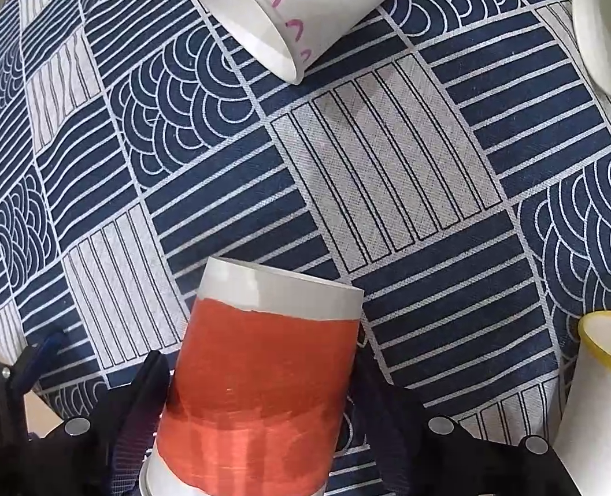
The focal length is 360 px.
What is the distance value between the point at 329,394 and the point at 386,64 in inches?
5.09

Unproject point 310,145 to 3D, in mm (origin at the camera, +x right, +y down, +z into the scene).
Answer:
(3, -43, 145)

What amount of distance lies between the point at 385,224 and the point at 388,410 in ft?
0.246

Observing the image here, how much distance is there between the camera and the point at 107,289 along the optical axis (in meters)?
0.171

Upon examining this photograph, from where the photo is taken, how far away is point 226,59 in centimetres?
15.2

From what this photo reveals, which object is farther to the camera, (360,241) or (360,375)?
(360,241)

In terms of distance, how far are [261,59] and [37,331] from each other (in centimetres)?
21.9

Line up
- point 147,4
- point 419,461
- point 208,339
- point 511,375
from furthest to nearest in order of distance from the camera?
point 147,4, point 511,375, point 208,339, point 419,461

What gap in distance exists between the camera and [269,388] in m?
0.089

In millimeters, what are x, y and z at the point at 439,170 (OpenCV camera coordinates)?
(54, -31, 133)

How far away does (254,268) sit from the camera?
0.098 metres

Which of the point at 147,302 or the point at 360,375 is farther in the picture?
the point at 147,302

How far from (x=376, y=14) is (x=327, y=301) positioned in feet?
0.428

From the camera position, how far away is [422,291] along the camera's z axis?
13.5 cm

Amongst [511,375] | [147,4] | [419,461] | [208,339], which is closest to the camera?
[419,461]

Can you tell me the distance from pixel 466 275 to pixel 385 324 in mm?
39

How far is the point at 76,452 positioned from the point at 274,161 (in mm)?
128

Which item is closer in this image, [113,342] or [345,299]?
[345,299]

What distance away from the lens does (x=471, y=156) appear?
130 millimetres

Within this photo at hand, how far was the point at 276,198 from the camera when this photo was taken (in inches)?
5.84

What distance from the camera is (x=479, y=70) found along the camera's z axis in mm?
127

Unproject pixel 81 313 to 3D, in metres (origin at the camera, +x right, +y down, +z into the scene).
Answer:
(-0.130, 0.038, 0.177)

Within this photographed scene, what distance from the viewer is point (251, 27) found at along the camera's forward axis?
0.141 metres
